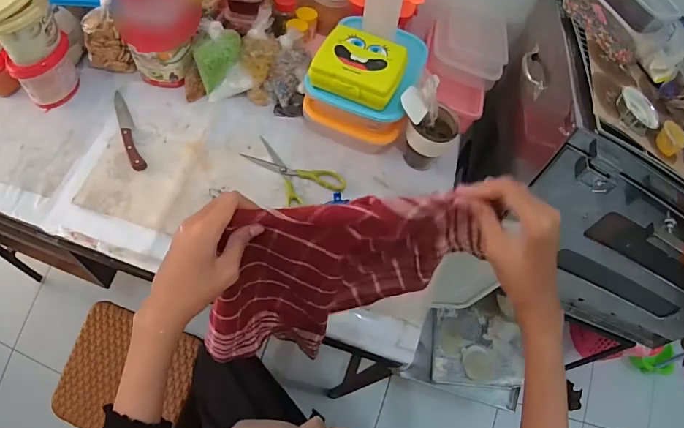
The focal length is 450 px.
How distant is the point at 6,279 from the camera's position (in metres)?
1.24

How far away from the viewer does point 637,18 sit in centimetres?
47.8

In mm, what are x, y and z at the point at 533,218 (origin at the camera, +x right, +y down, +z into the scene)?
(149, 0, 324)

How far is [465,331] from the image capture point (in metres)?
1.24

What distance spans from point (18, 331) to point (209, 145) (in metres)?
1.04

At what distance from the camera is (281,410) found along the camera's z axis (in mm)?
552

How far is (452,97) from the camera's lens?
0.84 m

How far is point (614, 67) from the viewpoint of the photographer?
54.5 centimetres

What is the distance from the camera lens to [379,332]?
2.092 feet

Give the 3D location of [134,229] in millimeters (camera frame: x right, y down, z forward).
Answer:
(-323, 21, 653)

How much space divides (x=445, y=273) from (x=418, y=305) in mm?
63

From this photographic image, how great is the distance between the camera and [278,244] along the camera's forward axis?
0.44 metres

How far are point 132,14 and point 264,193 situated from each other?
14.67 inches

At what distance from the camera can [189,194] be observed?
2.288 feet

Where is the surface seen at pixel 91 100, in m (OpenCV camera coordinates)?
(-0.475, -0.237, 0.765)

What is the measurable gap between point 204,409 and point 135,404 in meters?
0.32

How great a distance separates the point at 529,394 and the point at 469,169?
758mm
